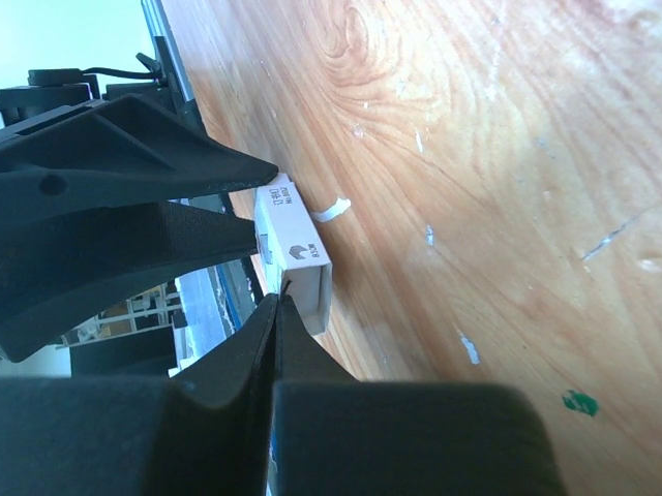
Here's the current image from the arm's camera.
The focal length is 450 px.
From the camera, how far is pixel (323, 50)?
13.6 cm

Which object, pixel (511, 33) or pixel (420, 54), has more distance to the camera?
pixel (420, 54)

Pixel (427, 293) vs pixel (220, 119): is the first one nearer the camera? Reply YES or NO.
YES

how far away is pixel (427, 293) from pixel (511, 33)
5.7 cm

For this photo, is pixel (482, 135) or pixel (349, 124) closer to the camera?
pixel (482, 135)

